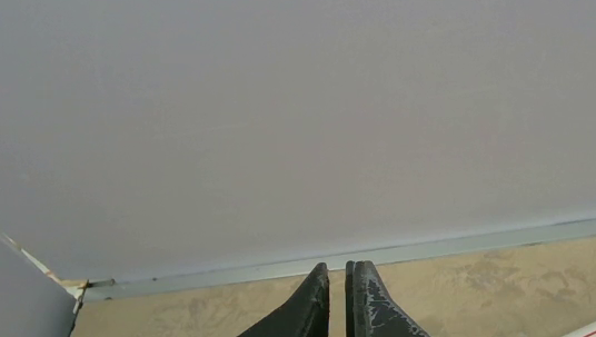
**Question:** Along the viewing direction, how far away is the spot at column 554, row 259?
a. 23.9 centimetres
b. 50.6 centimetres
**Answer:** b

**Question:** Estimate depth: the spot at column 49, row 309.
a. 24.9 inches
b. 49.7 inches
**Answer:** a

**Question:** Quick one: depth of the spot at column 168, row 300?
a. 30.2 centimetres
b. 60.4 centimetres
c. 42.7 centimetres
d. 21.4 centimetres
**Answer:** b

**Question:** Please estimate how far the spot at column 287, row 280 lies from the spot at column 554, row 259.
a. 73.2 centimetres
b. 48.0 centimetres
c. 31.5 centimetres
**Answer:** c

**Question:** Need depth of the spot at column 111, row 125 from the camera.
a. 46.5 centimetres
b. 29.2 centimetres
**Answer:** a

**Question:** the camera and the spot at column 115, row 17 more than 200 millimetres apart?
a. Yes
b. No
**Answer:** a

